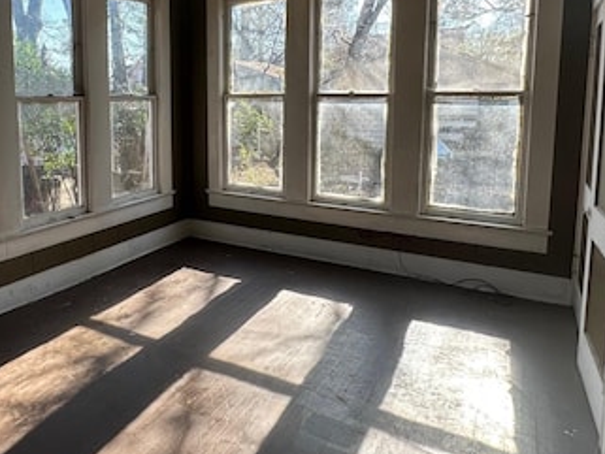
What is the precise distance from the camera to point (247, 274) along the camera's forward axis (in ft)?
13.5

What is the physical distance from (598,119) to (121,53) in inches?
130

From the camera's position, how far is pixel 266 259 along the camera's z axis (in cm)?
450

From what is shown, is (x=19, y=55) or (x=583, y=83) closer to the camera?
(x=19, y=55)

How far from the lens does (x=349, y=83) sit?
4088 millimetres

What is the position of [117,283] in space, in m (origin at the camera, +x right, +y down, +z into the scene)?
(-1.46, 0.44, 3.76)

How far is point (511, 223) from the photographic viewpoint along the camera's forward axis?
3.92m

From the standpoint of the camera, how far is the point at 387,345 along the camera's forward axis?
10.3 feet

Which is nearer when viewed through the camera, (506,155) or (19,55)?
(19,55)

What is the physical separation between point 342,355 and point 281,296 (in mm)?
826

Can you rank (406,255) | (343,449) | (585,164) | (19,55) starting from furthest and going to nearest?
(406,255)
(585,164)
(19,55)
(343,449)

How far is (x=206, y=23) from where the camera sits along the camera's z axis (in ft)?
14.3

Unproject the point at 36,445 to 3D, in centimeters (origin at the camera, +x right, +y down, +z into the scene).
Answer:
(-112, 91, 204)

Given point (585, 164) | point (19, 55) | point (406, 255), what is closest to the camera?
point (19, 55)

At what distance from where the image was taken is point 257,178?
4656mm

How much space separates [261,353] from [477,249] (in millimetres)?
1930

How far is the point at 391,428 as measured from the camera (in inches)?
96.4

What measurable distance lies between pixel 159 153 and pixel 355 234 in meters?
1.89

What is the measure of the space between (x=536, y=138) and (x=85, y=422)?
3271 millimetres

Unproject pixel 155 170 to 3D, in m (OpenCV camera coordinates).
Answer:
(-1.40, -0.54, 4.48)

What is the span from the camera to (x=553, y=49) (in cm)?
351

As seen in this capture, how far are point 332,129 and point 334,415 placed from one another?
8.01 ft

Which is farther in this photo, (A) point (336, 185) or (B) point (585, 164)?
(A) point (336, 185)
